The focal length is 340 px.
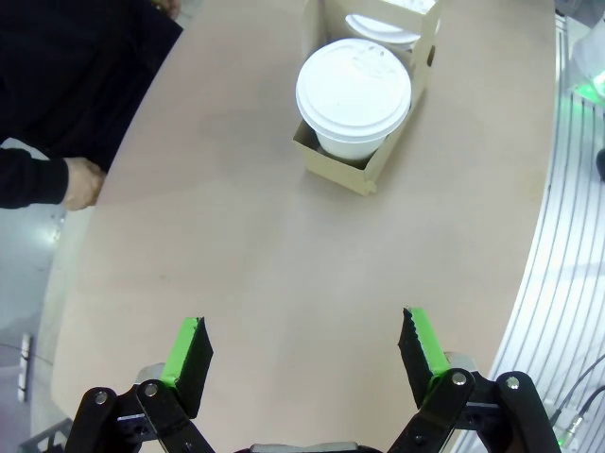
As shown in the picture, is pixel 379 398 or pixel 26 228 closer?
pixel 379 398

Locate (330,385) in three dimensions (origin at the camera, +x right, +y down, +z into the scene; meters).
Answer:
(0.033, 0.183, 0.378)

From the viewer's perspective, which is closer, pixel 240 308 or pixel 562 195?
pixel 240 308

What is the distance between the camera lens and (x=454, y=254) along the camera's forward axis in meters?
0.38

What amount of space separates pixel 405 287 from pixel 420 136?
0.619 feet

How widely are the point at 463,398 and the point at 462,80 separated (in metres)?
0.45

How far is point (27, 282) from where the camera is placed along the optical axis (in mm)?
1563

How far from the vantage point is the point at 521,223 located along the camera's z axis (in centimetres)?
36.6

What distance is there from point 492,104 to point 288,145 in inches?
11.18

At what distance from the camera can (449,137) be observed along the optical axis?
398 millimetres

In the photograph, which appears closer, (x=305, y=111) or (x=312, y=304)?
(x=305, y=111)

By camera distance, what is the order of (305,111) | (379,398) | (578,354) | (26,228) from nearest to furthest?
(305,111) < (379,398) < (578,354) < (26,228)

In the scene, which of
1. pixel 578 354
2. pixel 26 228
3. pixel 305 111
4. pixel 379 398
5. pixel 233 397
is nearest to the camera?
pixel 305 111

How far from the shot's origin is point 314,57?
25.0cm

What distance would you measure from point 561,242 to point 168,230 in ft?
2.08

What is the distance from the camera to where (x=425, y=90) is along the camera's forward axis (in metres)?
0.41

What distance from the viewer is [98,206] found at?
47.4 cm

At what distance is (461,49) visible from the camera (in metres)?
0.41

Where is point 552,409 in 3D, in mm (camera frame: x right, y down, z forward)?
(440, 313, 427)

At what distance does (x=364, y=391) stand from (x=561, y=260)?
1.352ft

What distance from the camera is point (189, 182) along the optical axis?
450 millimetres

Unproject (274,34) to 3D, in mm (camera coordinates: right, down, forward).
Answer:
(-42, -303, 466)

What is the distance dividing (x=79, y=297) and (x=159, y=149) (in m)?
0.27
